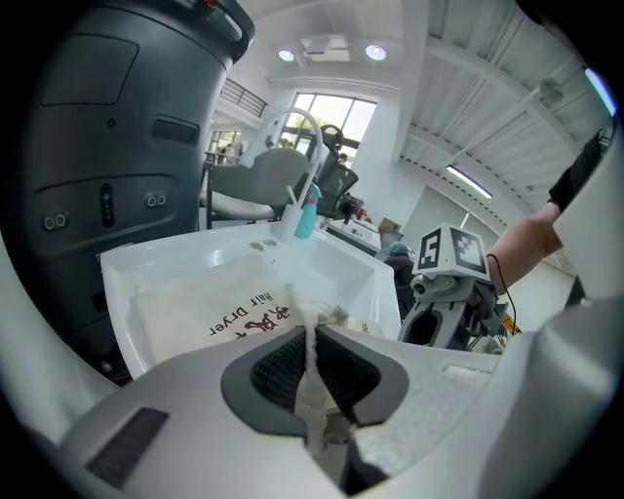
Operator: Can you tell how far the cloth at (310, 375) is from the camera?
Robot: 94 mm
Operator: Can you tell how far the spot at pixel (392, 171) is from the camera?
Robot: 3707 mm
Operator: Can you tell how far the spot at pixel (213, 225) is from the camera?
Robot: 635 mm
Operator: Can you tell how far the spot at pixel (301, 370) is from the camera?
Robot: 91 mm
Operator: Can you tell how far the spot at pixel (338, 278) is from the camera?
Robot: 564 mm
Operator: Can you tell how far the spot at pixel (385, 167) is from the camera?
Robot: 3774 mm
